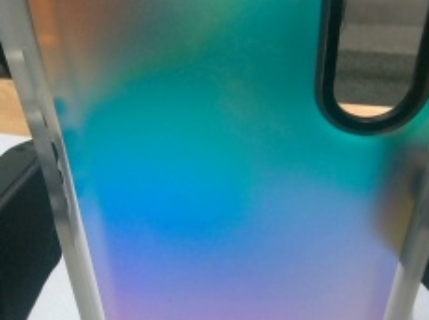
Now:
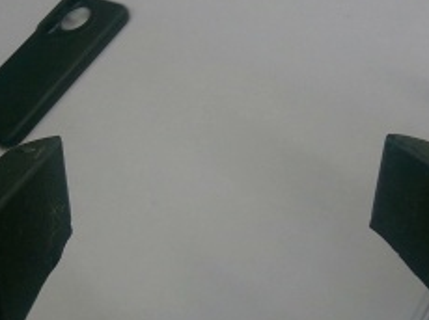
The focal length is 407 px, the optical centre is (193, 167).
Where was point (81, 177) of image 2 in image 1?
out of view
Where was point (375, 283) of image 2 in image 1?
out of view
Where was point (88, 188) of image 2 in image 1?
out of view
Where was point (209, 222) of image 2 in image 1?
out of view
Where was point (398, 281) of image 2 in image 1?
out of view
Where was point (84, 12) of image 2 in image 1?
out of view
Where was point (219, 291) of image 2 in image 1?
out of view
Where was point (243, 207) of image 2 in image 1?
out of view
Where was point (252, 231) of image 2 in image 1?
out of view
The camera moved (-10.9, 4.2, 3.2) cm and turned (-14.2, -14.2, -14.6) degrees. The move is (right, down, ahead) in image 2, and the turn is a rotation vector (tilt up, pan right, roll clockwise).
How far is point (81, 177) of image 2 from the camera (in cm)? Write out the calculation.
Match in image 1: out of view, so can't triangulate
Estimated depth ≈ 28.9 cm
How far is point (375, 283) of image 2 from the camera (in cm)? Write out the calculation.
Match in image 1: out of view, so can't triangulate
Estimated depth ≈ 20.4 cm
